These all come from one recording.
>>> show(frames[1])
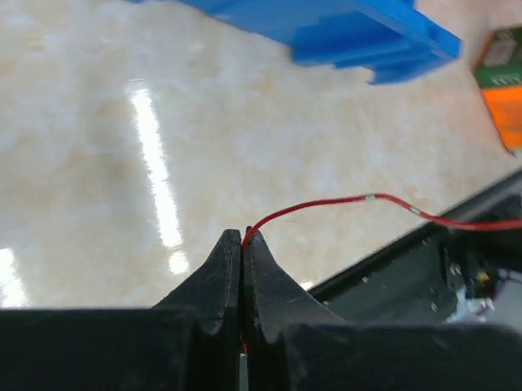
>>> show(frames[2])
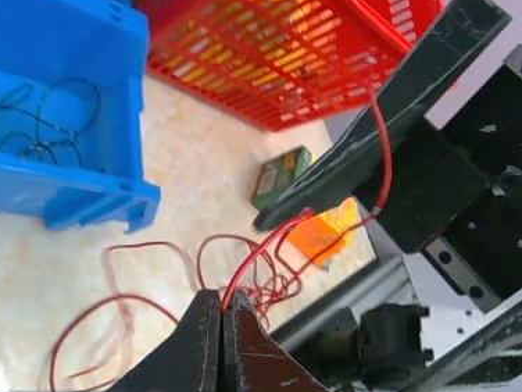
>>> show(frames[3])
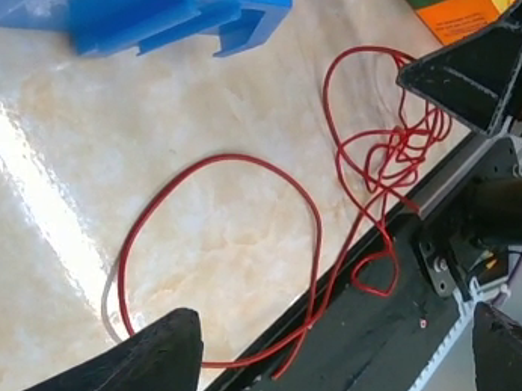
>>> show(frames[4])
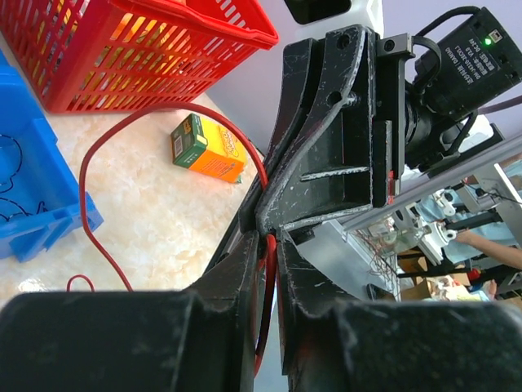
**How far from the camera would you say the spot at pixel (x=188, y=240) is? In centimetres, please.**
50.9

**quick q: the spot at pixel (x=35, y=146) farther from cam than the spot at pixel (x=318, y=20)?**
yes

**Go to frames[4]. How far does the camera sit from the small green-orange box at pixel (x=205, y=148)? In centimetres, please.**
54.0

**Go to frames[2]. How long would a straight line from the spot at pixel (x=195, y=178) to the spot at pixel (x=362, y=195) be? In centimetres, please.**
37.1

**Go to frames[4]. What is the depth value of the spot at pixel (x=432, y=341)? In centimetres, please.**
3.1

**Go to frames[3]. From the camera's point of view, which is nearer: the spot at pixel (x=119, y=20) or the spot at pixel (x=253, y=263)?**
spot at pixel (x=119, y=20)

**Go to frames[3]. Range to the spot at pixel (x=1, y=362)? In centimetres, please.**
26.8

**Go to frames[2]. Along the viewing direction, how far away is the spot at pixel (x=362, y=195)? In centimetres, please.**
25.5

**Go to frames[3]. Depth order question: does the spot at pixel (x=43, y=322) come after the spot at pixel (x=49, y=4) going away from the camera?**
yes

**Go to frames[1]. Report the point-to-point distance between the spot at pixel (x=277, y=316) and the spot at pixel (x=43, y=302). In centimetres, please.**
20.0

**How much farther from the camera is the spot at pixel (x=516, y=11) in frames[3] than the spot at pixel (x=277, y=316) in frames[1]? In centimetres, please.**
23.8

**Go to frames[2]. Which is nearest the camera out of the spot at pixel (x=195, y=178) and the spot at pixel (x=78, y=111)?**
spot at pixel (x=78, y=111)

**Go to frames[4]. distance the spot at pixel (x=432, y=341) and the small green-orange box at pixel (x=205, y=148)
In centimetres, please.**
53.1

